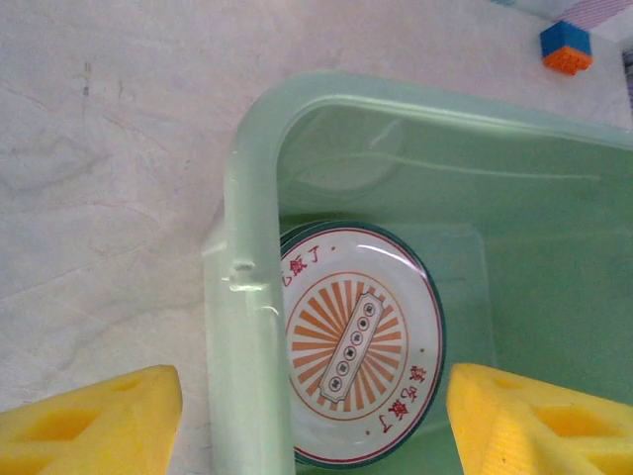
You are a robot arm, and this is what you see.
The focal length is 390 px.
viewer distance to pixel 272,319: 11.6 centimetres
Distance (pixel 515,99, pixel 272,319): 51.8 centimetres
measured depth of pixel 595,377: 33.8 centimetres
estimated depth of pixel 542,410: 6.9 centimetres
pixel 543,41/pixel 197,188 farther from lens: pixel 543,41
